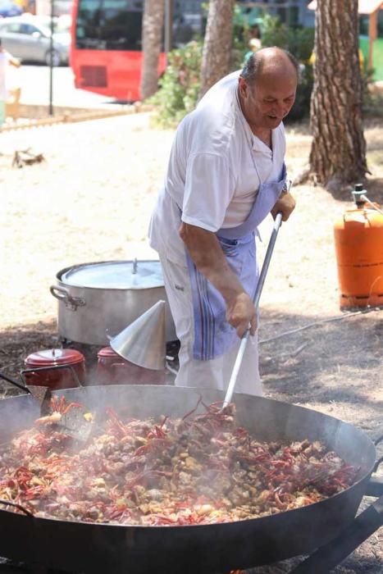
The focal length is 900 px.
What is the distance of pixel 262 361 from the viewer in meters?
6.52

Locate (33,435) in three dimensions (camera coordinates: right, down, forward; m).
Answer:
(-0.60, 0.56, 3.42)

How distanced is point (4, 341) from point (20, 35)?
86.1 feet

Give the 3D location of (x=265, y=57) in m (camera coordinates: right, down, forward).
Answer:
(0.27, -0.84, 3.33)

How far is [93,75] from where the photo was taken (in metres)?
22.1

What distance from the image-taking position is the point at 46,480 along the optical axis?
309cm

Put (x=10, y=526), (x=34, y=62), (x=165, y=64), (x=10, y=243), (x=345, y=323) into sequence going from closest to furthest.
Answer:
1. (x=10, y=526)
2. (x=345, y=323)
3. (x=10, y=243)
4. (x=165, y=64)
5. (x=34, y=62)

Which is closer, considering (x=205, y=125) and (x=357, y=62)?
(x=205, y=125)

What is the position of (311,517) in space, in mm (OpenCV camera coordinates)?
(368, 706, 2777)

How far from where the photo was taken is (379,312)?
7.33 metres

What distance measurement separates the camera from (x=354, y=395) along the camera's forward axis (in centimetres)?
574

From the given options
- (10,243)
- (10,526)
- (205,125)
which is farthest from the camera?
(10,243)

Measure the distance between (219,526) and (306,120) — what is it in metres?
14.1

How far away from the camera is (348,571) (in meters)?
3.74

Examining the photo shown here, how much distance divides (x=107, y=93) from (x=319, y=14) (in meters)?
13.0

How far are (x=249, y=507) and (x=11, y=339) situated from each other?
428cm

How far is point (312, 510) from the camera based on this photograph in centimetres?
277

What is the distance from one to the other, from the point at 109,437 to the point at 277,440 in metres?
0.66

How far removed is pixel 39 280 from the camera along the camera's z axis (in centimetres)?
861

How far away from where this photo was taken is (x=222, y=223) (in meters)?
3.73

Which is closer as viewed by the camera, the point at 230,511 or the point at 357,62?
the point at 230,511

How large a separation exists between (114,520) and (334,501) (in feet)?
2.25

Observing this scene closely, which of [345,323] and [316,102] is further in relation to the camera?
[316,102]
